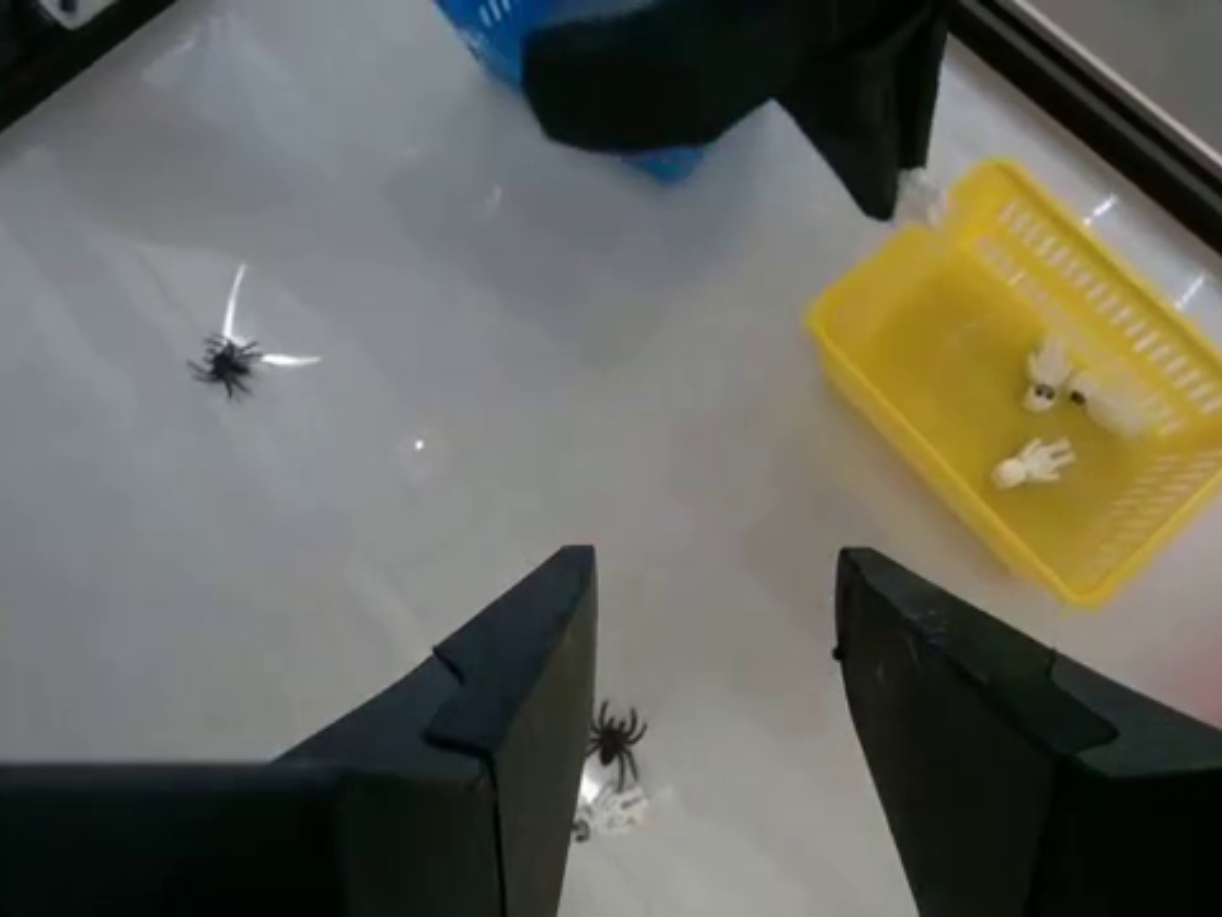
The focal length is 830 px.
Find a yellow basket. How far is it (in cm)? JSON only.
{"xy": [930, 327], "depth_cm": 37.5}
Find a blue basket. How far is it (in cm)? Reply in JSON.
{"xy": [500, 49], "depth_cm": 37.6}
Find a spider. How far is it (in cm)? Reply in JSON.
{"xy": [619, 734], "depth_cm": 34.1}
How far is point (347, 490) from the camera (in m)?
0.371
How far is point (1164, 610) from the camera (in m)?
0.346
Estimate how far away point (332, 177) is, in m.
0.409
